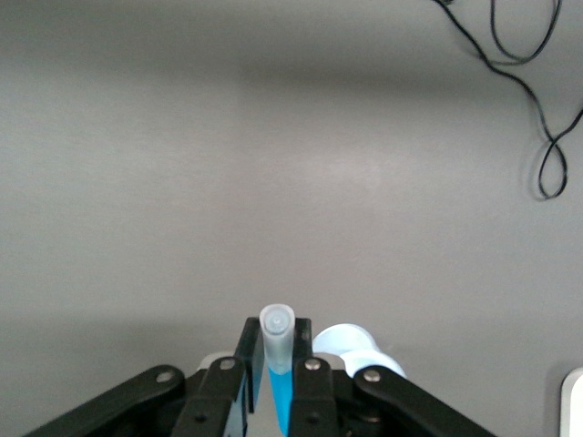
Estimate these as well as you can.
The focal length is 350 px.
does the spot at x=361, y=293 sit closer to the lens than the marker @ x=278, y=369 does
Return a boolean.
false
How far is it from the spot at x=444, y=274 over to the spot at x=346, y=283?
about 12.4 centimetres
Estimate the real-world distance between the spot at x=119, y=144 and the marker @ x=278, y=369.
about 35.5 centimetres
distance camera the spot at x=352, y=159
about 43.1 centimetres
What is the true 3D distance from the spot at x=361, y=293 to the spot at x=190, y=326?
about 20.6 centimetres
